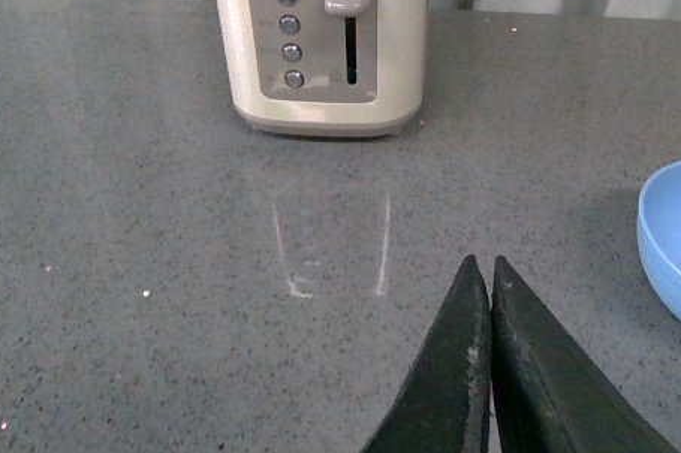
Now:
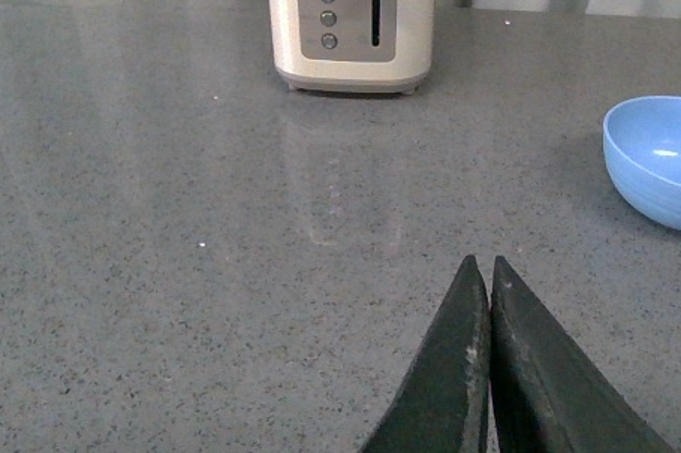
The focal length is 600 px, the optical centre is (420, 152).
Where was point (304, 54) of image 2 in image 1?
[265, 93]
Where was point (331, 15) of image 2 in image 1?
[295, 49]
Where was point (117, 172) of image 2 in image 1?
[26, 257]
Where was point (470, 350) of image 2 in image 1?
on the gripper
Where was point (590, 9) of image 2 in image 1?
[610, 11]
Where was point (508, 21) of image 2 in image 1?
[515, 28]
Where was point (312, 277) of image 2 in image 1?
[257, 432]
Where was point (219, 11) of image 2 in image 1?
[179, 17]
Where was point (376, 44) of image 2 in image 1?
[352, 82]
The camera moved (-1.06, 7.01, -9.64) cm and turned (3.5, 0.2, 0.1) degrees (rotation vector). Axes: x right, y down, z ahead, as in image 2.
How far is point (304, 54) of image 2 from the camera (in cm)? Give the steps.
Match in image 1: (265, 93)
Lens distortion: small
With the camera's turn undone = (265, 93) rotated by (-3.5, -0.2, -0.1) degrees = (263, 130)
Parallax in y = 130 − 54 = 76 px
Pixels from centre = 130 − 152 = -22 px
Depth = (focal length × move down − pixels from centre × move ahead) ÷ parallax = (600 × 7.01 − (-22) × (-9.64)) ÷ 76 = (4206 − 212.08) ÷ 76 = 3993.92 ÷ 76 = 52.6 cm
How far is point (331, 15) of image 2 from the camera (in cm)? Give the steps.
Match in image 1: (295, 49)
Lens distortion: small
With the camera's turn undone = (295, 49) rotated by (-3.5, -0.2, -0.1) degrees = (294, 87)
Parallax in y = 87 − 15 = 72 px
Pixels from centre = 87 − 152 = -65 px
Depth = (focal length × move down − pixels from centre × move ahead) ÷ parallax = (600 × 7.01 − (-65) × (-9.64)) ÷ 72 = (4206 − 626.6) ÷ 72 = 3579.4 ÷ 72 = 49.7 cm
